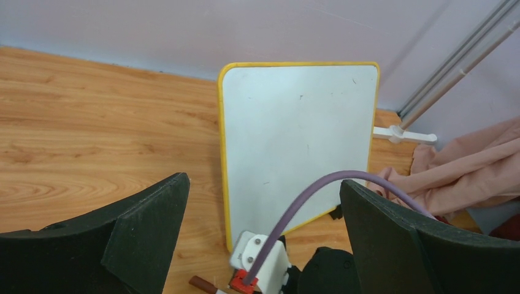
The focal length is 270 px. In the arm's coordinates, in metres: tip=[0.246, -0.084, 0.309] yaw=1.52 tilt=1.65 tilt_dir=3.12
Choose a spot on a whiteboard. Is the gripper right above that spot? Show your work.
Whiteboard: pixel (297, 107)
Spot straight below the gripper: below the picture
Gap right in the picture ≈ 0.080 m
Gap up in the picture ≈ 0.233 m
Picture right, in the arm's axes = (cos(yaw), sin(yaw)) = (cos(1.52), sin(1.52)) = (0.051, 0.999)
Picture up, in the arm's axes = (-sin(yaw), cos(yaw)) = (-0.999, 0.051)
Move = gap right * picture right + gap up * picture up = 0.080 * (0.051, 0.999) + 0.233 * (-0.999, 0.051) = (-0.229, 0.092) m
Goal = tip + move = (0.246, -0.084) + (-0.229, 0.092) = (0.017, 0.008) m
Distance to move = sqrt((-0.229)^2 + 0.092^2) = 0.247 m
Lined up (within 0.02 m)? 0.247 >= 0.02, so no
